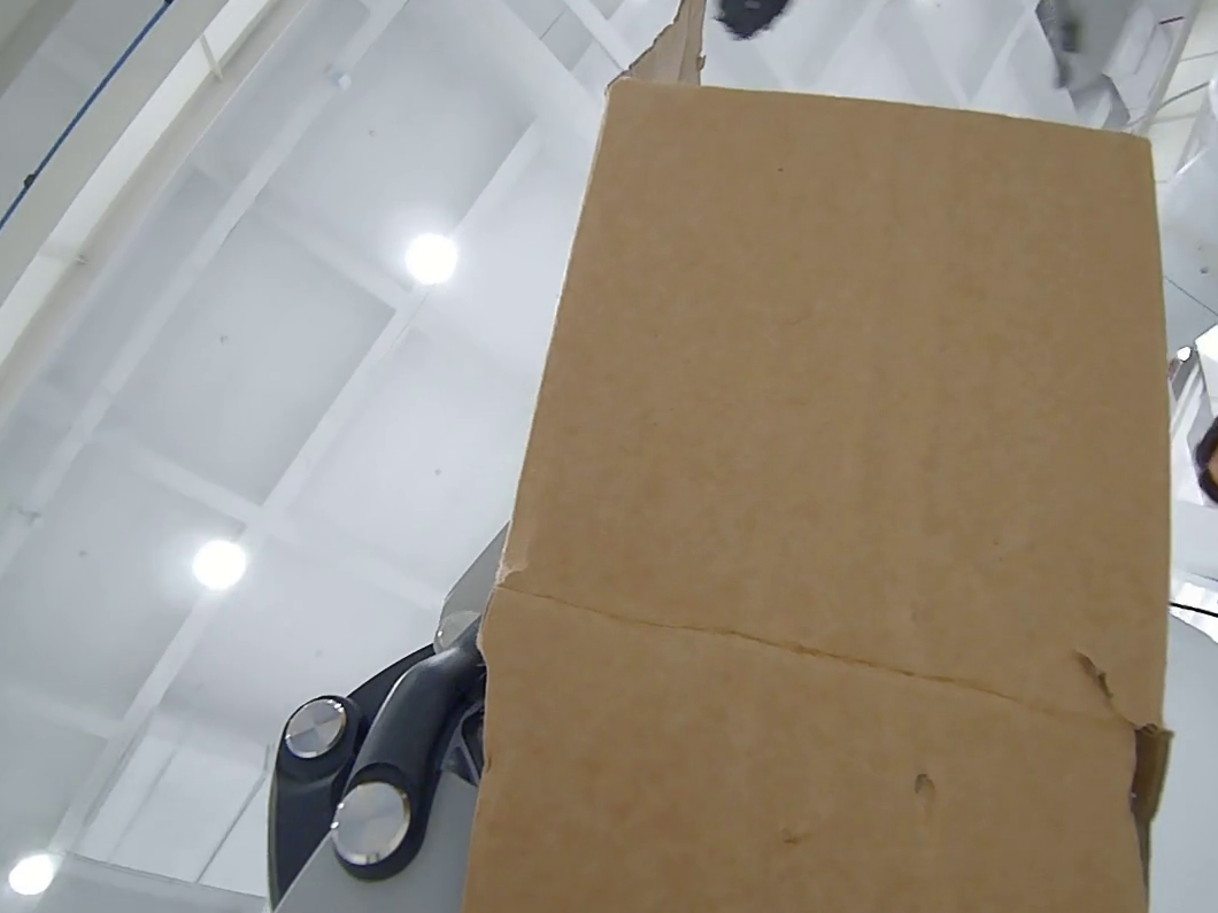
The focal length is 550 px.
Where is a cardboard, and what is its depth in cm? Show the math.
Location: (824, 634)
Edge pixels: (503, 559), (1164, 604)
Size in pixels = sqrt((1164 - 503)**2 + (604 - 559)**2) = 663 px
True size ~ 6.5 cm
Distance = focal length * true size / size in pixels = 550 * 6.5 / 663 = 5.4 cm
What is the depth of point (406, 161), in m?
3.286
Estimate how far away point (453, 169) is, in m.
3.360
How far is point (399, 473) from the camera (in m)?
3.728
